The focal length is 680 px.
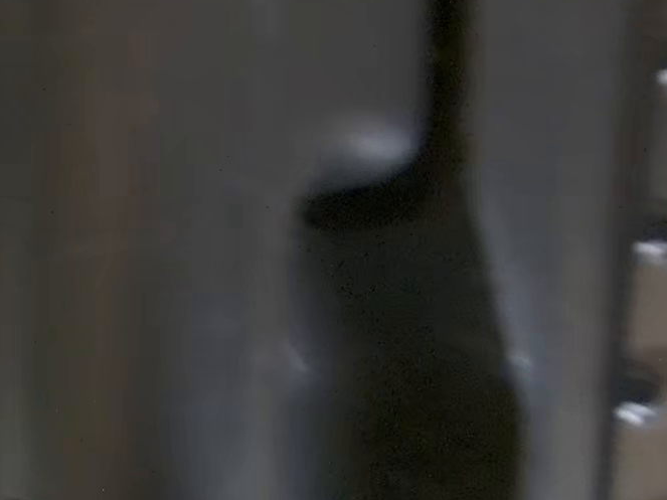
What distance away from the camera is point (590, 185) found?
103 millimetres

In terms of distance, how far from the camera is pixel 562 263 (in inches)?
3.91

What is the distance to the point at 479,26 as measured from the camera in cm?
9.4

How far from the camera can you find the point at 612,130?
0.346 ft

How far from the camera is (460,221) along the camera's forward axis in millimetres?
93

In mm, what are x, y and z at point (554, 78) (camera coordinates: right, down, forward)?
(25, -18, 100)

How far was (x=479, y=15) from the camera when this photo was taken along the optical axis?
0.094m

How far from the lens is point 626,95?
10.8cm

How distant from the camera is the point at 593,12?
0.343 feet

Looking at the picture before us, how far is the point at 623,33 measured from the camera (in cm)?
10.8
